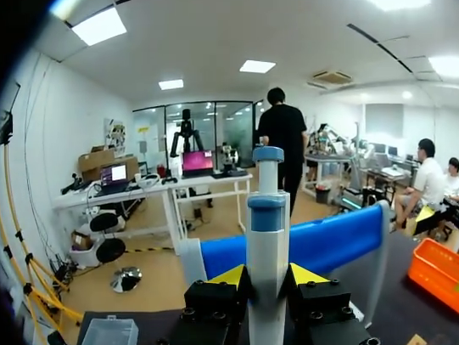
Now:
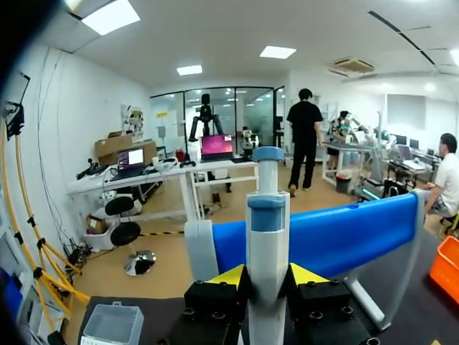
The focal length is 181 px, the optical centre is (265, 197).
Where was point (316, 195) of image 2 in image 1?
[297, 207]
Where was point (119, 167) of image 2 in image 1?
[102, 183]
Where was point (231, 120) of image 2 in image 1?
[211, 134]
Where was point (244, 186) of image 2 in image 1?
[225, 201]
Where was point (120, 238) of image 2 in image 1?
[107, 254]
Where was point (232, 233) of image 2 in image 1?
[219, 247]
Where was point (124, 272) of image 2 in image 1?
[111, 288]
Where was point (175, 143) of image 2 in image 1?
[156, 158]
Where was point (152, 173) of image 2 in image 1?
[135, 190]
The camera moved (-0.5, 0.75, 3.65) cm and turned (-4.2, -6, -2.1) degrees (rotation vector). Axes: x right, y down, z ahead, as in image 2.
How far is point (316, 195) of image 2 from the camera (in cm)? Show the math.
In image 1: (297, 207)
Lens distortion: small
Without the rotation = (297, 207) rotated by (4.2, 6, 2.1) degrees = (317, 195)
Disparity in x = 317 − 316 = 1 px, too small to triangulate
Depth ≈ 277.6 cm
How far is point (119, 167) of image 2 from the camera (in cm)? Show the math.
In image 1: (102, 183)
Lens distortion: too large to triangulate
Depth ≈ 141.0 cm
